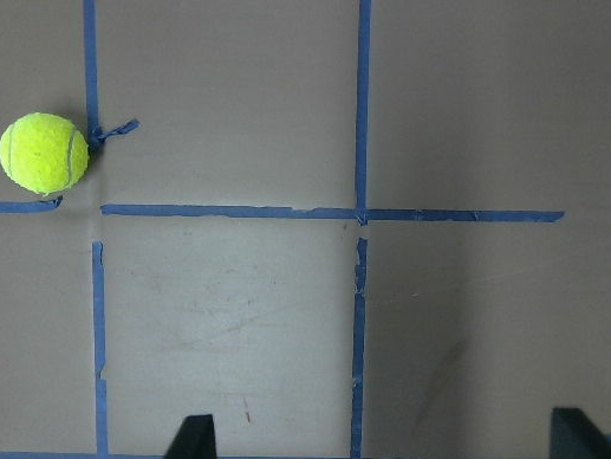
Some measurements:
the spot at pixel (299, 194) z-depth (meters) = 0.495
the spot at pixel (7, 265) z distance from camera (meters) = 0.517
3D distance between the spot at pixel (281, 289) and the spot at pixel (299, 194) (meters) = 0.089
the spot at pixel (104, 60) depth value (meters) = 0.490
